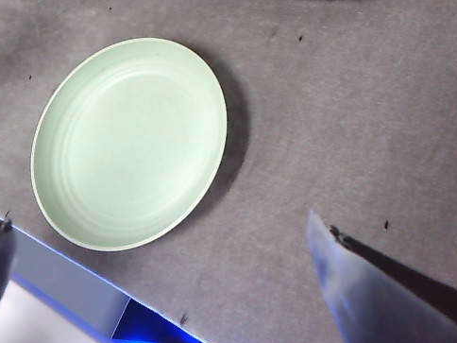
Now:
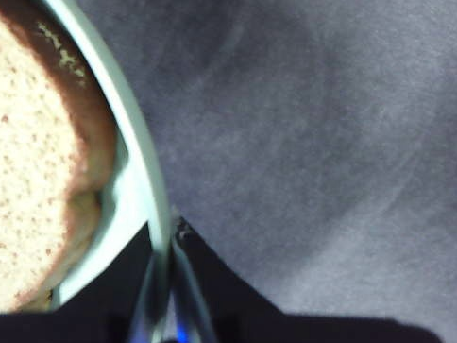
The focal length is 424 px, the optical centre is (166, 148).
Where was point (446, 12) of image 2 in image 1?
[255, 71]
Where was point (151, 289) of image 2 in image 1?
on the gripper
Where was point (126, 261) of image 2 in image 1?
on the gripper
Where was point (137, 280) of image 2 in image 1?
on the gripper
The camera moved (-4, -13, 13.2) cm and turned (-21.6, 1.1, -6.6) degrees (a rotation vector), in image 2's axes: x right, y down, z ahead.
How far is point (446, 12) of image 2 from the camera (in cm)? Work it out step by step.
Match in image 1: (255, 71)
Lens distortion: small
Without the rotation = (255, 71) rotated by (21.6, -1.1, 6.6) degrees = (279, -102)
Shift in x = 279 - 446 = -167 px
Pixels from centre = 279 - 166 = 113 px
Depth = (focal length · move right - pixels from centre · move ahead) / shift = (424 · (-4) - 113 · 13.2) / (-167) = (-1696 - 1491.6) / (-167) = -3187.6 / (-167) = 19.1 cm
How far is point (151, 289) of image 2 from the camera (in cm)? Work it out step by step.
Match in image 1: it moves with the camera, so can't triangulate
Depth ≈ 10.4 cm
